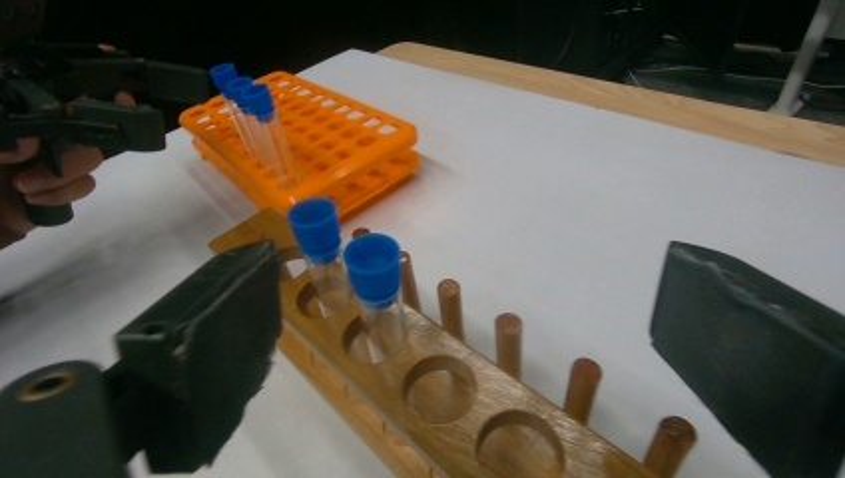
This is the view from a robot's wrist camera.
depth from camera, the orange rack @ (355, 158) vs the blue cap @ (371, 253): farther
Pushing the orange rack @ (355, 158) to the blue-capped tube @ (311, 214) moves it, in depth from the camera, closer
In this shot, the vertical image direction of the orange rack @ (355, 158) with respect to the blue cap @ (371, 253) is up.
